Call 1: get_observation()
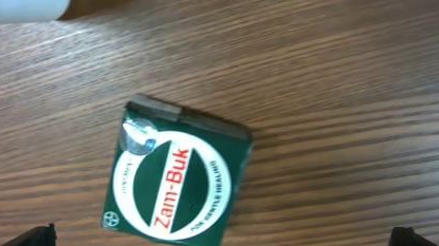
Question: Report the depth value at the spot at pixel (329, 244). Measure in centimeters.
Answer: About 19.9 centimetres.

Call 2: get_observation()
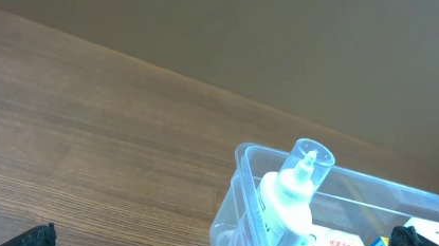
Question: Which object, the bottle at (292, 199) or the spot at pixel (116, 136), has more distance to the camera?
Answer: The spot at pixel (116, 136).

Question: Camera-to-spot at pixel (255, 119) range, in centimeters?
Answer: About 58.0 centimetres.

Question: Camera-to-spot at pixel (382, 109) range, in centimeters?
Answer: About 65.8 centimetres.

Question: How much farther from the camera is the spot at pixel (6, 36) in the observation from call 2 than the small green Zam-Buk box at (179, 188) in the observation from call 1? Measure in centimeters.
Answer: 32.8 centimetres.

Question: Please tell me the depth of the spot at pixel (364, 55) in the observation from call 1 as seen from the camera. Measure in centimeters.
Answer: About 16.7 centimetres.

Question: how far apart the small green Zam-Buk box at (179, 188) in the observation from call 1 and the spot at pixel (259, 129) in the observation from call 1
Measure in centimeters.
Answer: About 5.2 centimetres.

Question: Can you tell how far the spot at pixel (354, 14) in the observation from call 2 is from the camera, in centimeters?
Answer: About 55.7 centimetres.

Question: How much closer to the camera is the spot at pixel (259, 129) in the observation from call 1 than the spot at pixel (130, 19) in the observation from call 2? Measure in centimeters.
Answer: 38.0 centimetres.

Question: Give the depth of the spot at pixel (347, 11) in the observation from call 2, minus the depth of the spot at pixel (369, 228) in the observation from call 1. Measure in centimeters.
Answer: 35.7 centimetres.

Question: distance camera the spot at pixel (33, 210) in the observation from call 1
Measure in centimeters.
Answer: About 19.6 centimetres.

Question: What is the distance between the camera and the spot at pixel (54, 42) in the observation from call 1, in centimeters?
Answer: About 16.8 centimetres.

